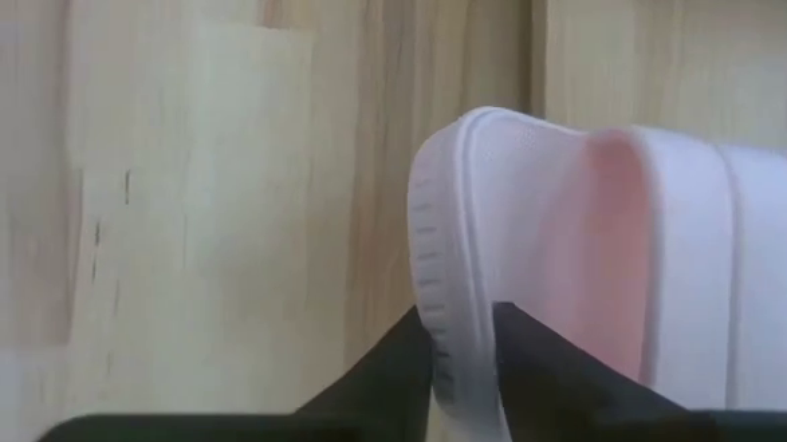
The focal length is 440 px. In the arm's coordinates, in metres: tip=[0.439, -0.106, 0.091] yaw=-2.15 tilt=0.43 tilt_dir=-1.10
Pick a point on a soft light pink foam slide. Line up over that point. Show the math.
Soft light pink foam slide: at (630, 255)
Going straight down, the gripper lands at: (468, 317)
Error right in the image ≈ 0.047 m
Error up in the image ≈ 0.016 m
Image right, in the arm's axes = (cos(yaw), sin(yaw)) = (cos(-2.15), sin(-2.15)) = (-0.547, -0.837)
Image up, in the arm's axes = (-sin(yaw), cos(yaw)) = (0.837, -0.547)
Move = error right × image right + error up × image up = 0.047 × (-0.547, -0.837) + 0.016 × (0.837, -0.547) = (-0.012, -0.048) m
Goal = tip + move = (0.439, -0.106) + (-0.012, -0.048) = (0.427, -0.154) m
Length of the move = √((-0.012)² + (-0.048)²) = 0.049 m
Already lined up (within 0.02 m)? 0.049 ≥ 0.02, so no
